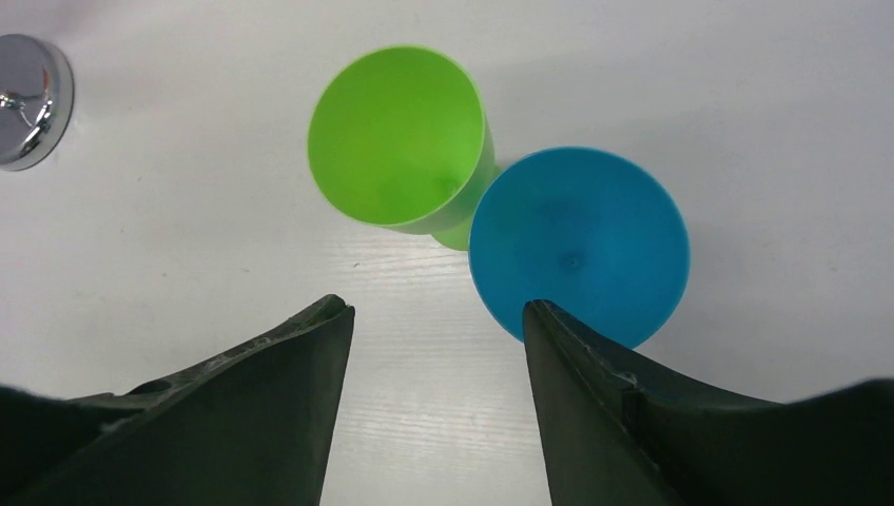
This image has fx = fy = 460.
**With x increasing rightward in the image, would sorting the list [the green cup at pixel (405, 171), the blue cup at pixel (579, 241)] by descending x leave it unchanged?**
no

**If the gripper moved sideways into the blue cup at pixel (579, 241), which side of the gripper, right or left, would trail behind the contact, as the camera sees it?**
left

